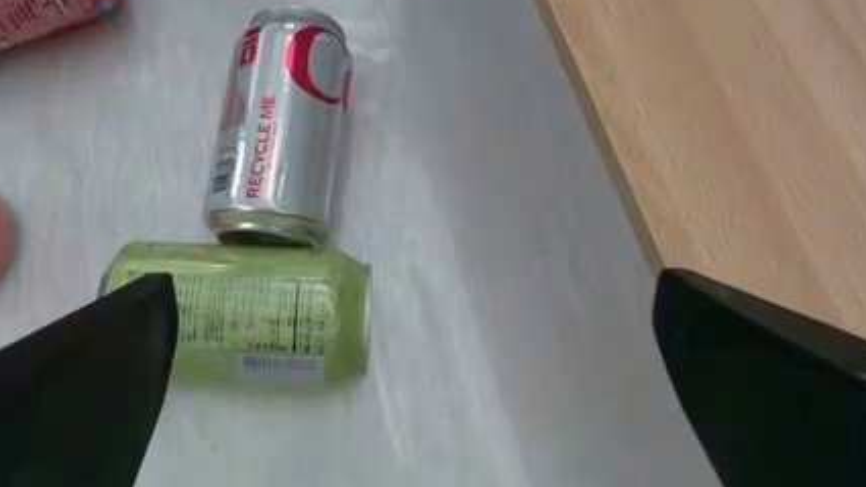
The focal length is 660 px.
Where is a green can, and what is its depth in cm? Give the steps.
Location: (272, 304)
Opposite edges: (233, 382), (237, 248)
Apparent size = √((237 − 233)² + (382 − 248)²) = 134 px
True size ≈ 6.0 cm
Depth = focal length × true size / apparent size = 660 × 6.0 / 134 = 29.6 cm
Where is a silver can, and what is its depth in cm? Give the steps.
Location: (290, 70)
Opposite edges: (221, 119), (338, 137)
Apparent size = √((338 − 221)² + (137 − 119)²) = 118 px
True size ≈ 5.8 cm
Depth = focal length × true size / apparent size = 660 × 5.8 / 118 = 32.4 cm
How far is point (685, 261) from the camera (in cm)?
20.8
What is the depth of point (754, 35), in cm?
23.7
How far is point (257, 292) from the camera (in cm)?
29.0
